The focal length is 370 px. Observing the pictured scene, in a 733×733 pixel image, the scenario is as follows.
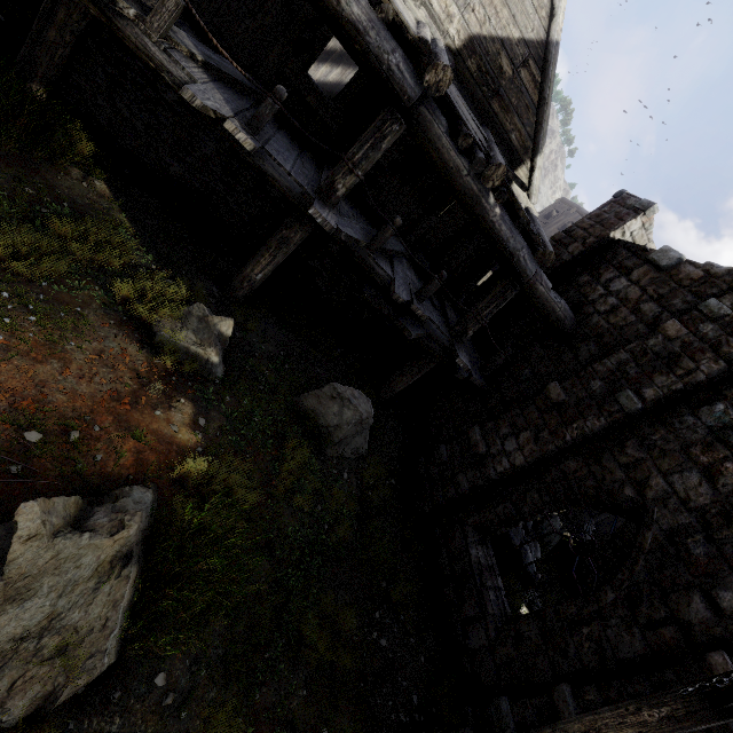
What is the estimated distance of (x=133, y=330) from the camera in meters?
5.03

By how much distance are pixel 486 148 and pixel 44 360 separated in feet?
24.7

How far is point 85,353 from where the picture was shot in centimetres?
430

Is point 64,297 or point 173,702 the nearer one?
point 173,702

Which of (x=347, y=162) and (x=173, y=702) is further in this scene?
(x=347, y=162)

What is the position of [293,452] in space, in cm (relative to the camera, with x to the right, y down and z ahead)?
(-118, 140, 593)

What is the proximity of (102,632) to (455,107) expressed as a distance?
26.1 feet

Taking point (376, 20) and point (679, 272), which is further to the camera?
point (679, 272)

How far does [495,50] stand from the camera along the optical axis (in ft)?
23.8

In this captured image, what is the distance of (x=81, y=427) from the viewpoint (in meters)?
3.81

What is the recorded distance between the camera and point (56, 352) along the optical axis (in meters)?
4.03

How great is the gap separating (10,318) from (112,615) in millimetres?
3230

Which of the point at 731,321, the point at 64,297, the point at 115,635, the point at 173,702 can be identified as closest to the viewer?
the point at 115,635

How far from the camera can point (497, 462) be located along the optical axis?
787 cm

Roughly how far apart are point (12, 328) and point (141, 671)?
3643mm

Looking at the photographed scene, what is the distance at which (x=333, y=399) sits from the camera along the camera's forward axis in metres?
6.78

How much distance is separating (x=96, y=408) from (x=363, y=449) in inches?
190

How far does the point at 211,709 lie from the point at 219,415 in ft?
10.4

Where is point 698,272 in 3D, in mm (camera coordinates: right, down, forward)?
(6874, -1959, 7598)

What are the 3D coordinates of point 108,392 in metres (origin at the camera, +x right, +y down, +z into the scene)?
(-2.93, 0.29, 4.16)

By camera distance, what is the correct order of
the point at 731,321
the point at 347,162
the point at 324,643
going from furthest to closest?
the point at 731,321 → the point at 347,162 → the point at 324,643

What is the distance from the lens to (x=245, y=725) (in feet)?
13.1

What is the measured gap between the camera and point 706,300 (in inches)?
282
